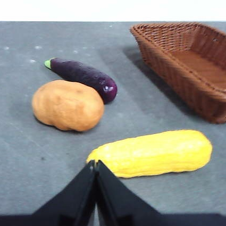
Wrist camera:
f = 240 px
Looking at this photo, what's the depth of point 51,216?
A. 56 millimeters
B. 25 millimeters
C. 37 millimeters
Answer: A
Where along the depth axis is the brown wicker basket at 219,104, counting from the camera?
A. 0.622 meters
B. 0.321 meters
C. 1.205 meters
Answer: B
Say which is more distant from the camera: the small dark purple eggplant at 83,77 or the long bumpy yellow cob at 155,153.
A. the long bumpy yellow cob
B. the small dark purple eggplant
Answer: B
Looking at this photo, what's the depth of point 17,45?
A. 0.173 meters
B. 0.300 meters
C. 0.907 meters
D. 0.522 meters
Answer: D
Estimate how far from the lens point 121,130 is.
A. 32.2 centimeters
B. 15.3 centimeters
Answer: A
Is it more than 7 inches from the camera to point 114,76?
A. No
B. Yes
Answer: B
